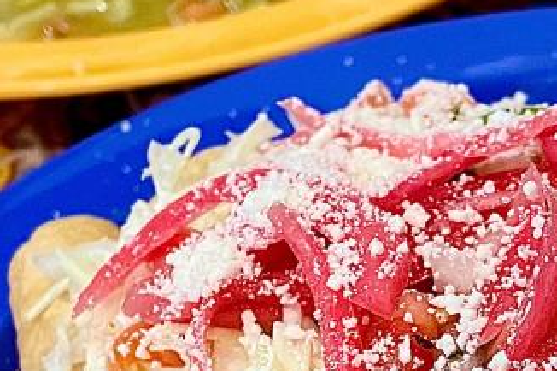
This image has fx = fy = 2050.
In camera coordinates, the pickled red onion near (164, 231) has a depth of 28 cm.
